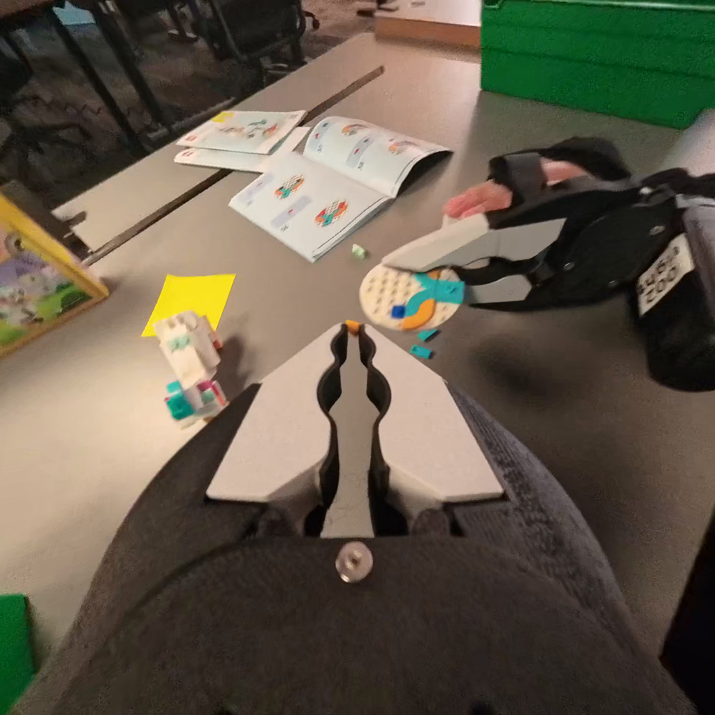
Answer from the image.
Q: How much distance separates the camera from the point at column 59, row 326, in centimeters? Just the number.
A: 31.9
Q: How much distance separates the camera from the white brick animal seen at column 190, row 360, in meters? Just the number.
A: 0.233
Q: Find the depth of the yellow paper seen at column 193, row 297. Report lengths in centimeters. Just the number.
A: 31.5
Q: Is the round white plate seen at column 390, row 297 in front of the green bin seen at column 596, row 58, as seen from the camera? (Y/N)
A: Y
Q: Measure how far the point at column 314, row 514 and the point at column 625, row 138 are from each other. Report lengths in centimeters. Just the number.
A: 52.0
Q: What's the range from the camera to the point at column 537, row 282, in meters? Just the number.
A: 0.206
